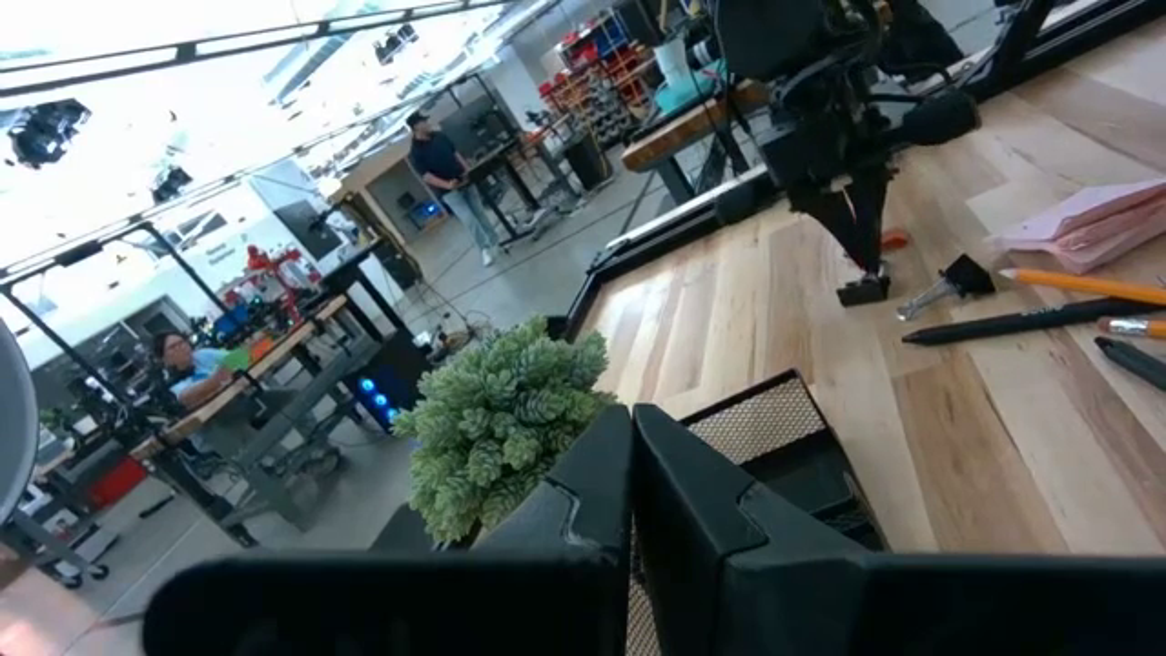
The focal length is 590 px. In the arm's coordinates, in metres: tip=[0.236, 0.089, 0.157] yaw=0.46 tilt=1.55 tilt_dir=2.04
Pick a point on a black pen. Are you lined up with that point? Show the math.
Black pen: pixel (1126, 356)
Where the gripper would land, going straight down: below the picture
Error right in the picture ≈ 0.172 m
Error up in the picture ≈ 0.150 m
Picture right, in the arm's axes = (cos(yaw), sin(yaw)) = (cos(0.46), sin(0.46)) = (0.896, 0.444)
Picture up, in the arm's axes = (-sin(yaw), cos(yaw)) = (-0.444, 0.896)
Move = error right × picture right + error up × picture up = 0.172 × (0.896, 0.444) + 0.150 × (-0.444, 0.896) = (0.088, 0.211) m
Goal = tip + move = (0.236, 0.089) + (0.088, 0.211) = (0.324, 0.300) m
Length of the move = √(0.088² + 0.211²) = 0.229 m
Lined up (within 0.02 m)? 0.229 ≥ 0.02, so no
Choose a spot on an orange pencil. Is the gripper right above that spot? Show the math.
Orange pencil: pixel (1095, 285)
Where the gripper would land, going straight down: below the picture
Error right in the picture ≈ 0.199 m
Error up in the picture ≈ 0.199 m
Picture right, in the arm's axes = (cos(yaw), sin(yaw)) = (cos(0.46), sin(0.46)) = (0.896, 0.444)
Picture up, in the arm's axes = (-sin(yaw), cos(yaw)) = (-0.444, 0.896)
Move = error right × picture right + error up × picture up = 0.199 × (0.896, 0.444) + 0.199 × (-0.444, 0.896) = (0.090, 0.267) m
Goal = tip + move = (0.236, 0.089) + (0.090, 0.267) = (0.326, 0.356) m
Length of the move = √(0.090² + 0.267²) = 0.282 m
Lined up (within 0.02 m)? 0.282 ≥ 0.02, so no
